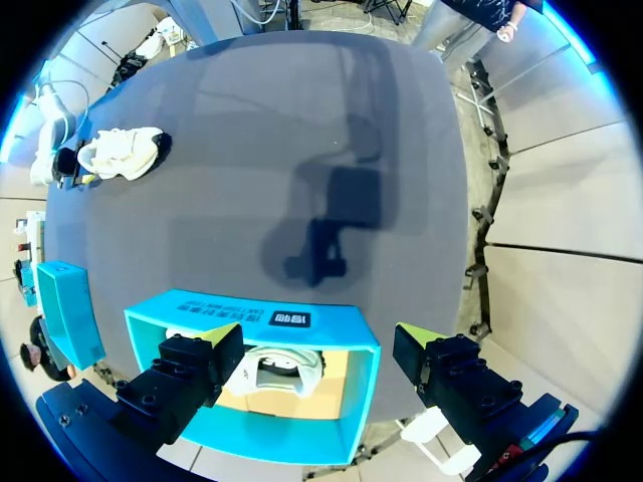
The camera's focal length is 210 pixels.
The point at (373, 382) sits 225 mm from the camera.
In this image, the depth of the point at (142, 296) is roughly 348 mm.
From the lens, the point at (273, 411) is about 365 mm away.
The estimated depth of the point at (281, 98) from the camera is 337 mm.
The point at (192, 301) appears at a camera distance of 305 mm.
